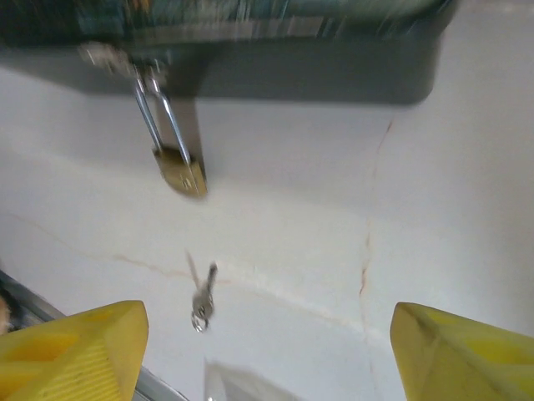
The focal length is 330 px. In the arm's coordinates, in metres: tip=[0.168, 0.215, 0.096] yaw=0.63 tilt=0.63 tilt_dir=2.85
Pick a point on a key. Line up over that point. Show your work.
Key: pixel (202, 294)
Spot straight below the gripper: (334, 269)
Offset right in the picture ≈ -0.082 m
Offset up in the picture ≈ -0.022 m
Picture right, in the arm's axes = (cos(yaw), sin(yaw)) = (cos(0.63), sin(0.63)) = (0.808, 0.589)
Picture up, in the arm's axes = (-sin(yaw), cos(yaw)) = (-0.589, 0.808)
Move = offset right × picture right + offset up × picture up = -0.082 × (0.808, 0.589) + (-0.022) × (-0.589, 0.808) = (-0.053, -0.066) m
Target = tip + move = (0.168, 0.215) + (-0.053, -0.066) = (0.115, 0.149) m
Distance to move = √((-0.053)² + (-0.066)²) = 0.085 m
Lined up to begin with (within 0.02 m)? 0.085 ≥ 0.02, so no
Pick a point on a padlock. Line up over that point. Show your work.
Padlock: pixel (179, 171)
Spot straight below the gripper: (334, 269)
Offset right in the picture ≈ -0.080 m
Offset up in the picture ≈ 0.051 m
Picture right, in the arm's axes = (cos(yaw), sin(yaw)) = (cos(0.63), sin(0.63)) = (0.808, 0.589)
Picture up, in the arm's axes = (-sin(yaw), cos(yaw)) = (-0.589, 0.808)
Move = offset right × picture right + offset up × picture up = -0.080 × (0.808, 0.589) + 0.051 × (-0.589, 0.808) = (-0.095, -0.006) m
Target = tip + move = (0.168, 0.215) + (-0.095, -0.006) = (0.073, 0.209) m
Distance to move = √((-0.095)² + (-0.006)²) = 0.095 m
Lined up to begin with (within 0.02 m)? 0.095 ≥ 0.02, so no
